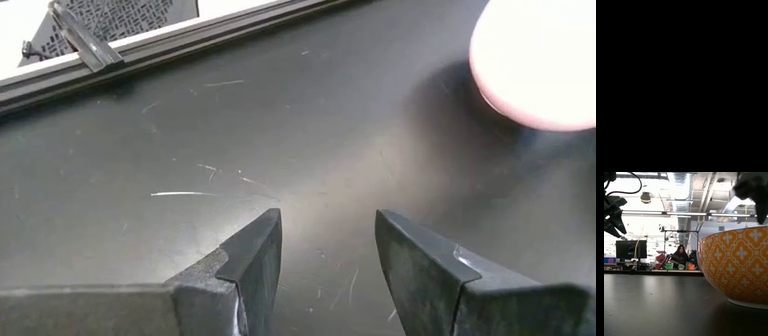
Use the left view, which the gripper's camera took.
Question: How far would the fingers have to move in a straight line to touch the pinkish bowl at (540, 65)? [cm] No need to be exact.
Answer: ~28 cm

